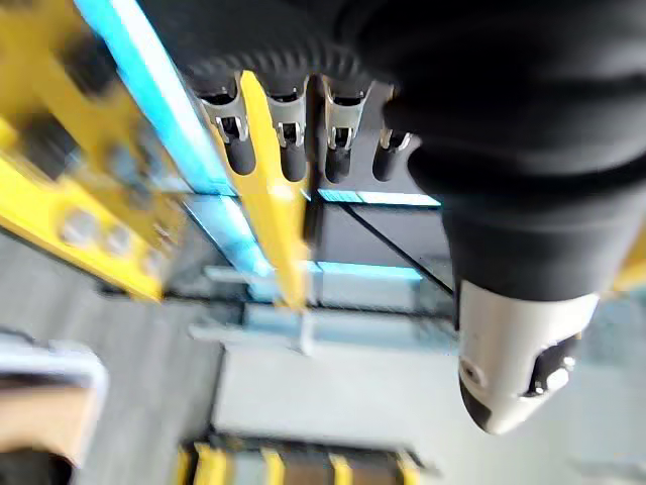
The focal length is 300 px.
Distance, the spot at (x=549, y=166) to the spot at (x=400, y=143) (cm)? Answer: 13.4
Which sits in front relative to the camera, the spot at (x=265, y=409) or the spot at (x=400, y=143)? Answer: spot at (x=400, y=143)
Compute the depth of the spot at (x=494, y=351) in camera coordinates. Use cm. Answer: 13.3
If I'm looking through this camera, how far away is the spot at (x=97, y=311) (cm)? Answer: 95.3
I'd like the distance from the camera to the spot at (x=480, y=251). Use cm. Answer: 9.2
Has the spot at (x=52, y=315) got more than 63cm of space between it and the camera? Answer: yes
